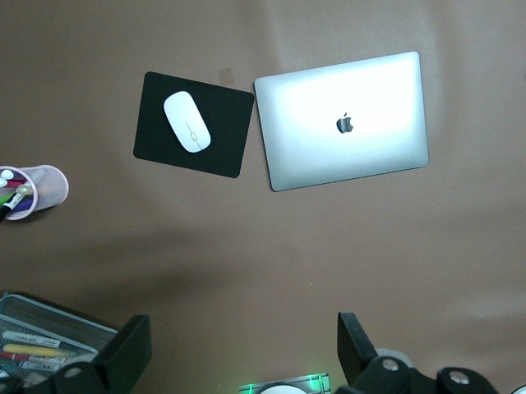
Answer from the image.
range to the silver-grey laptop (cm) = 59.2
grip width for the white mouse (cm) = 5.5
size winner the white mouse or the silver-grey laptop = silver-grey laptop
